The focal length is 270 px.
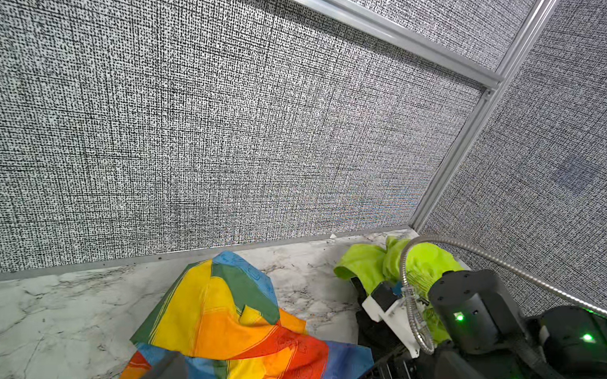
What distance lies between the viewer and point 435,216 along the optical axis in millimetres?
890

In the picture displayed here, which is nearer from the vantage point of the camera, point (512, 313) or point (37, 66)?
point (512, 313)

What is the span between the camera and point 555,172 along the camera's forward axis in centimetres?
63.8

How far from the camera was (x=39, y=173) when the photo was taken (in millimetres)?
420

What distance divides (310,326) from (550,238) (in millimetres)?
633

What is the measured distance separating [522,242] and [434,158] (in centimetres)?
31.4

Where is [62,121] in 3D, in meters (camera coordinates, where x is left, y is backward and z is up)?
(0.351, -0.405, 0.091)

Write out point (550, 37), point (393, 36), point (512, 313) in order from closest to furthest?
1. point (512, 313)
2. point (393, 36)
3. point (550, 37)

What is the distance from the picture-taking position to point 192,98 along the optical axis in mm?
463

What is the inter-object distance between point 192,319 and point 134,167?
282 millimetres

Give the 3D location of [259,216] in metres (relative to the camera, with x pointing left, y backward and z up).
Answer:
(0.104, -0.642, -0.063)

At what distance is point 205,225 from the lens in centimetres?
58.8

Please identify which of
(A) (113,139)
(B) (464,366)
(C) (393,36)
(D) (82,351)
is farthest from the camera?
(C) (393,36)

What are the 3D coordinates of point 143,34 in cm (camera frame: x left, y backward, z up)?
(22.5, -39.7, 20.2)

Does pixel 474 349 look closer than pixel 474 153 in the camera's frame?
Yes

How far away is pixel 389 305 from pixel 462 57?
22.80 inches

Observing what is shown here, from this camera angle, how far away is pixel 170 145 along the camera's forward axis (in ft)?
1.588

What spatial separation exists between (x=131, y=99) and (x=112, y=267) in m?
0.278

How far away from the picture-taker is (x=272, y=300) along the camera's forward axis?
39.0 cm

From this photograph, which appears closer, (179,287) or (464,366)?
(464,366)

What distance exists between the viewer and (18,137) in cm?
39.1

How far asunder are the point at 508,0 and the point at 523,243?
554 millimetres

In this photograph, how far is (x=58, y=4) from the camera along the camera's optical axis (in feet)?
1.148
